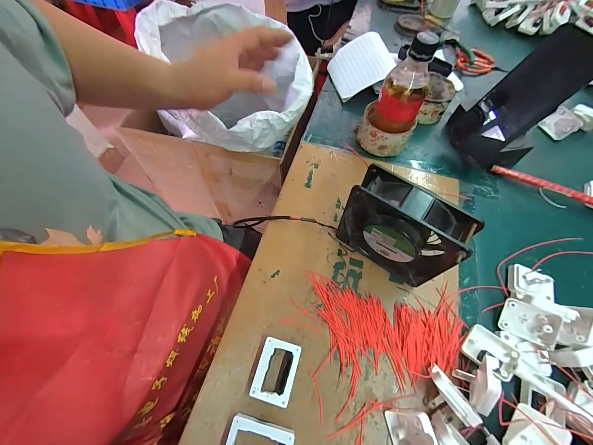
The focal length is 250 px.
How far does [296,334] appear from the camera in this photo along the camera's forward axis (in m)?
0.292

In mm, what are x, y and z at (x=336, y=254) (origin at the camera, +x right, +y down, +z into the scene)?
(54, 42, 340)

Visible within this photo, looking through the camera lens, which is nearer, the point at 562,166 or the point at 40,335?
the point at 40,335

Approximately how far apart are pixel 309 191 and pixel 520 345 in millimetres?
312

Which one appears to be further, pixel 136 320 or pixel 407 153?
pixel 407 153

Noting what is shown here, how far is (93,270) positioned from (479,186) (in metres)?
0.511

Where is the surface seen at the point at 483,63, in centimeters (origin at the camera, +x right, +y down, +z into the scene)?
(39.4, -33.5, 53.3)

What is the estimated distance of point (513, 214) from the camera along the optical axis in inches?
15.02

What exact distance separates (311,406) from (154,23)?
2.152ft

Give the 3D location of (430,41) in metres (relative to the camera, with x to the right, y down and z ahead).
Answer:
(0.154, -0.207, 0.291)

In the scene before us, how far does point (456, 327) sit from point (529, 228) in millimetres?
202

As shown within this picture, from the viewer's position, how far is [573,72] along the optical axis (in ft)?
0.985

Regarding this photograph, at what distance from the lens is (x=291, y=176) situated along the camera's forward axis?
395mm

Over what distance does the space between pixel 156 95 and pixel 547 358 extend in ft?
1.807

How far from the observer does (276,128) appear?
18.23 inches

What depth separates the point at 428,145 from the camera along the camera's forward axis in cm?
44.6

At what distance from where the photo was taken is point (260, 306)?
0.307 m

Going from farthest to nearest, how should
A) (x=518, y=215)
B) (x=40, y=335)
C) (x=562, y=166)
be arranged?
(x=562, y=166) > (x=518, y=215) > (x=40, y=335)

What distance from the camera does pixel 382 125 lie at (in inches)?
15.29

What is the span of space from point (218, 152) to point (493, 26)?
29.07 inches

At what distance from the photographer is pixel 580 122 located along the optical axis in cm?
42.8

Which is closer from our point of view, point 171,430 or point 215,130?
point 171,430

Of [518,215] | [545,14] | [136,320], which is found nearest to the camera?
[136,320]
